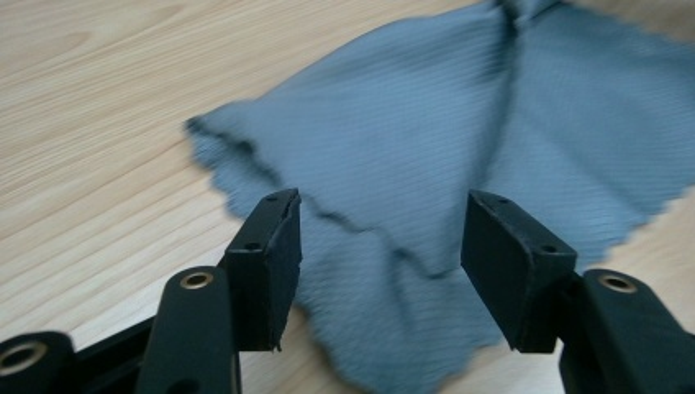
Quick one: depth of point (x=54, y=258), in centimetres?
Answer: 11.3
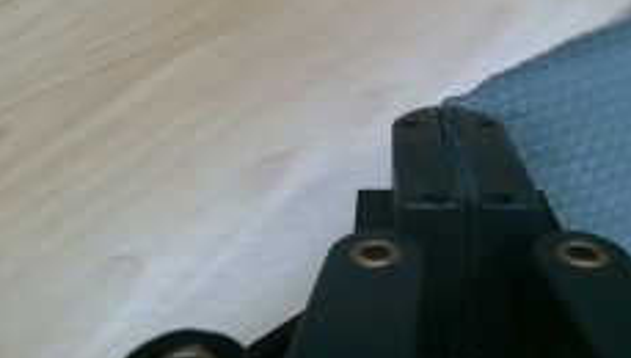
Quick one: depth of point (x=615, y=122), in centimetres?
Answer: 10.2
